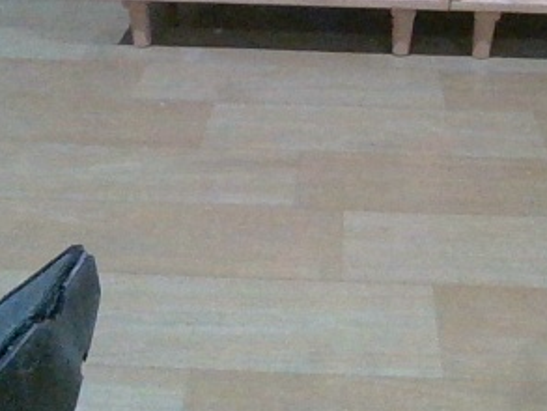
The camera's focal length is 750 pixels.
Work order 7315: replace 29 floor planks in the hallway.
> What is the distance between the camera and the spot at [480, 176]?
Approx. 99.2 cm.
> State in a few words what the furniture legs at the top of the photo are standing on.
The wood-look floor
> Tell me how far into the scene the spot at [372, 103] sits, measured from the camera.
Approx. 114.6 cm.
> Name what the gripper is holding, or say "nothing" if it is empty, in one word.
Nothing
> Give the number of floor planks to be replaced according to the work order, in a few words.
29 floor planks
> I'm trying to figure out if the floor near [325, 206] or the spot at [322, 77] is closer to the camera. Which?
The floor near [325, 206].
> What's the range from the camera to the spot at [385, 81]?
Approx. 120.8 cm.
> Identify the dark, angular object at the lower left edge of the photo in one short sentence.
It is a finger of the gripper.
